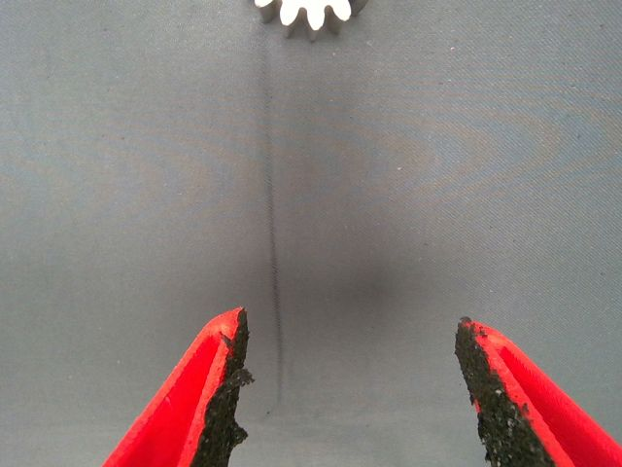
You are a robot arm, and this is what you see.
The picture puts the surface at (356, 56) at a depth of 0.162 m.
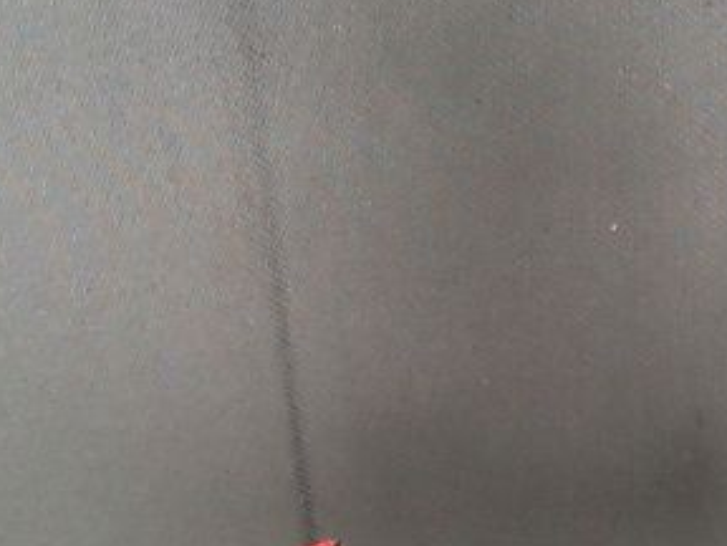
The picture puts the surface at (700, 463) at a depth of 0.186 m.
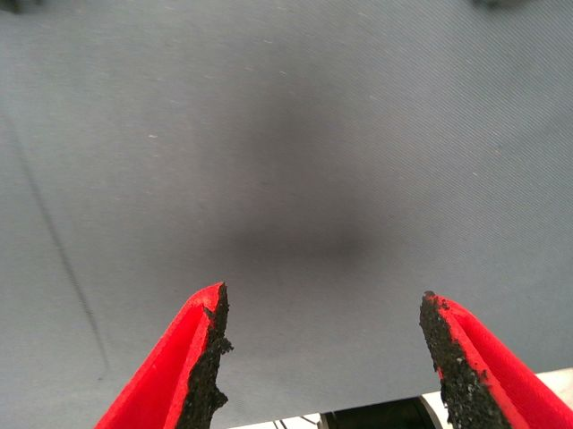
The picture puts the surface at (51, 132) at a depth of 0.159 m.
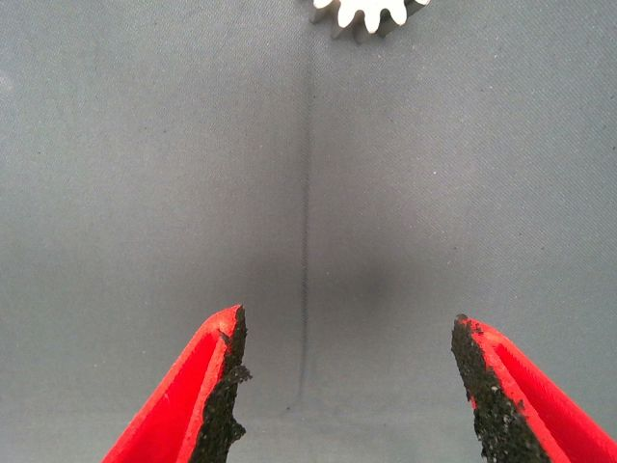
The picture puts the surface at (37, 16) at a depth of 0.151 m.
